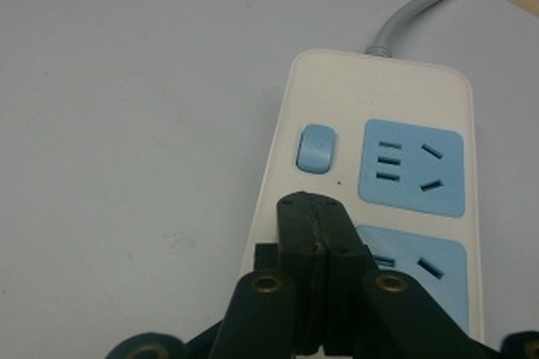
> Would you mind estimating how wide the blue button seen at column 317, row 135 is? Tell me briefly.
Just about 0.011 m.
> depth from camera for the power strip seen at column 373, row 146
Tell me briefly.
Close to 0.126 m.
